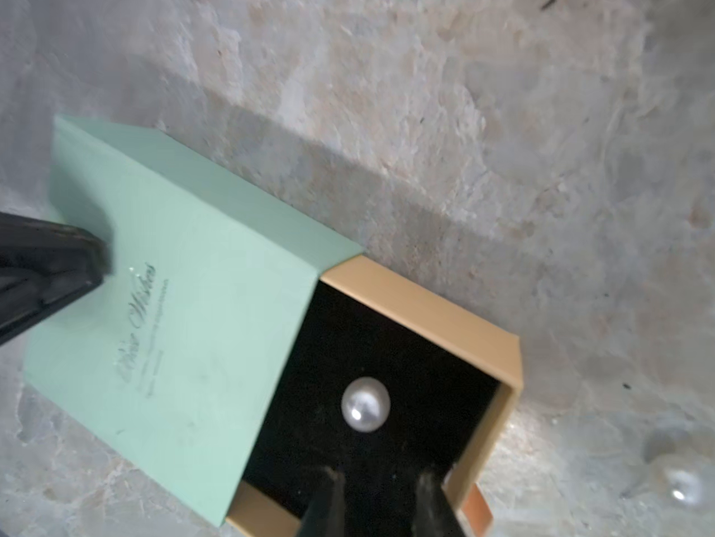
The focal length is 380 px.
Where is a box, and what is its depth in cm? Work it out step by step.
Pixel: (204, 361)
Edge pixels: (161, 484), (312, 220)
Size in the image = √((312 - 161)² + (484 - 220)²) = 304 px
Physical size ≈ 9.6 cm
Depth = focal length · physical size / size in the image = 380 · 9.6 / 304 = 12.0 cm
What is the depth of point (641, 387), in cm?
11.0
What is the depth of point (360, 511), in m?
0.12
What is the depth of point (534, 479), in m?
0.12
